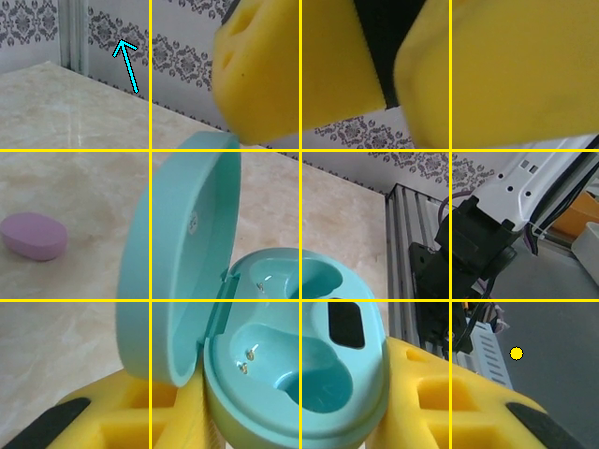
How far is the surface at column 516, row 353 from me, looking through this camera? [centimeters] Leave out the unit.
48.8
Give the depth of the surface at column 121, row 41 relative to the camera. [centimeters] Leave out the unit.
73.7
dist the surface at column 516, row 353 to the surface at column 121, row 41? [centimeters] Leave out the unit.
88.2
